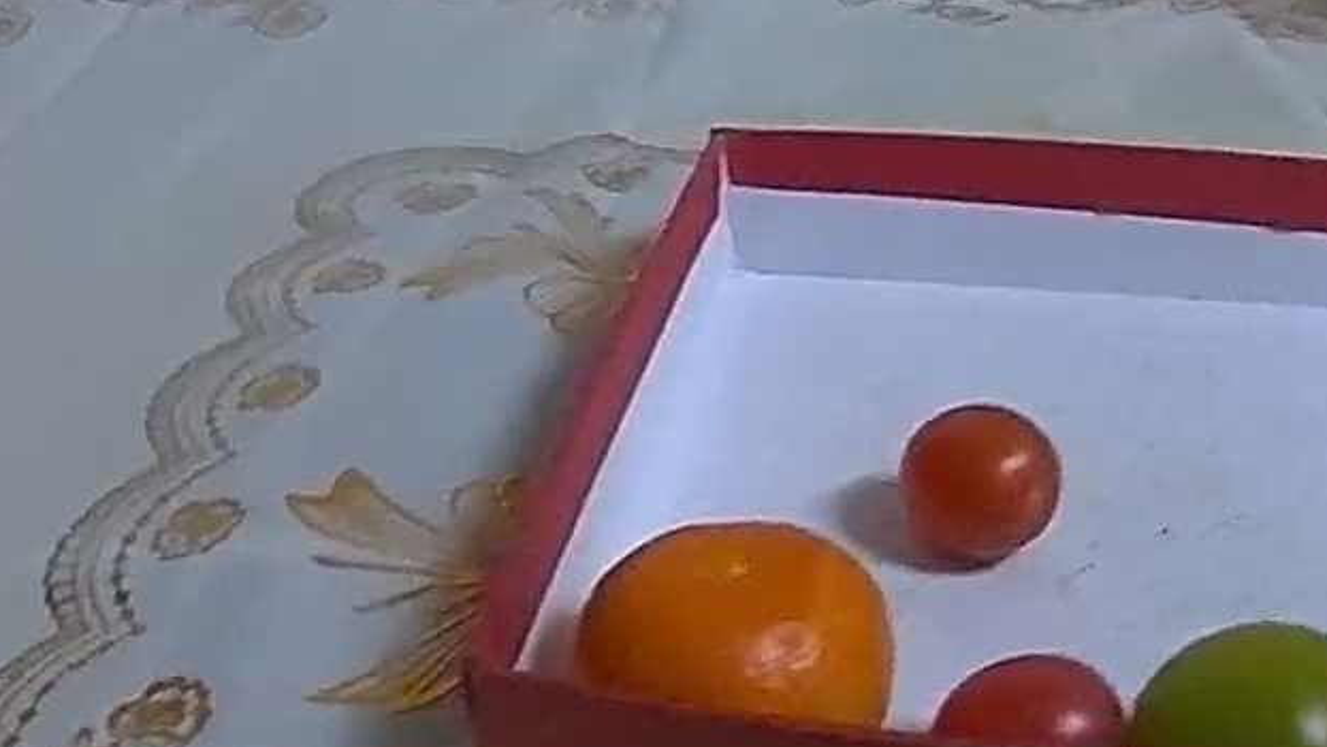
Q: Ignore everything else; how wide is the red tomato located at (982, 477) (inches)?
A: 1.1 inches
Q: The red box located at (1219, 334) or the red tomato located at (982, 477), farther from camera?
A: The red box is more distant.
